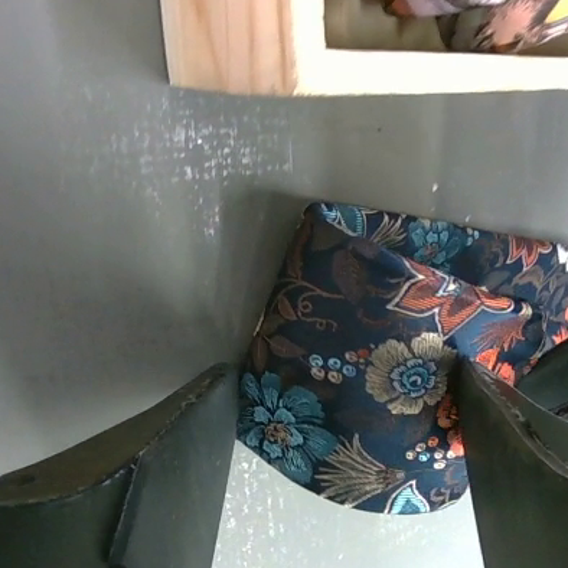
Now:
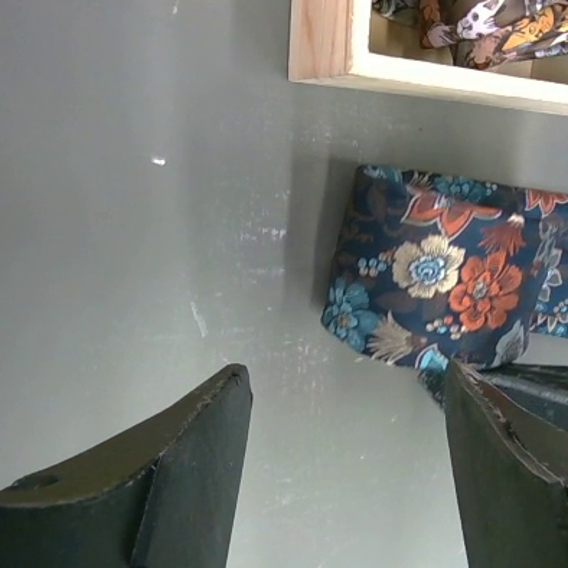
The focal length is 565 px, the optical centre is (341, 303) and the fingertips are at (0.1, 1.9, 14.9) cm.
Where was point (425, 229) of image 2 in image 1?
[418, 323]
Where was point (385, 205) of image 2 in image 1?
[364, 281]
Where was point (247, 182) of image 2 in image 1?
[125, 262]
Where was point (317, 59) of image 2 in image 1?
[222, 56]
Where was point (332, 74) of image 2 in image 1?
[257, 87]
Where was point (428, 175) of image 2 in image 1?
[401, 219]
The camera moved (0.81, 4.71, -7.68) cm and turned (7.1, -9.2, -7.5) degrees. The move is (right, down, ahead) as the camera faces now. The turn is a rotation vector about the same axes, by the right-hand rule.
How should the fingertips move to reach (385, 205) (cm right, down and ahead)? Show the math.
In image 1: (364, 281)
Lens distortion: small
Without the rotation = (364, 281) rotated by (-7.1, 9.2, 7.5) degrees = (454, 361)
Shift in y = 361 - 205 = 156 px
Pixels from centre = 361 - 303 = 58 px
Depth = (focal length × move down - pixels from centre × move ahead) / shift = (565 × 4.71 - 58 × (-7.68)) / 156 = (2661.15 - (-445.44)) / 156 = 3106.59 / 156 = 19.9 cm
Right of the camera = (x - centre x) × depth / focal length = (385 - 341) × 19.9 / 565 = 1.5 cm
Down from the camera = (y - centre y) × depth / focal length = (205 - 303) × 19.9 / 565 = -3.5 cm
Offset = (right, down, depth) - fingertips = (1.5, -3.5, 19.9) - (0.1, 1.9, 14.9) = (1.4, -5.4, 5.0) cm
Is that point where the fingertips would close? no
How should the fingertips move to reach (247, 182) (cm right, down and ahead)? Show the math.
In image 1: (125, 262)
Lens distortion: small
Without the rotation = (125, 262) rotated by (-7.1, 9.2, 7.5) degrees = (227, 312)
Shift in y = 312 - 182 = 130 px
Pixels from centre = 312 - 303 = 9 px
Depth = (focal length × move down - pixels from centre × move ahead) / shift = (565 × 4.71 - 9 × (-7.68)) / 130 = (2661.15 - (-69.12)) / 130 = 2730.27 / 130 = 21.0 cm
Right of the camera = (x - centre x) × depth / focal length = (247 - 341) × 21.0 / 565 = -3.5 cm
Down from the camera = (y - centre y) × depth / focal length = (182 - 303) × 21.0 / 565 = -4.5 cm
Offset = (right, down, depth) - fingertips = (-3.5, -4.5, 21.0) - (0.1, 1.9, 14.9) = (-3.6, -6.4, 6.1) cm
Is that point where the fingertips would close? no
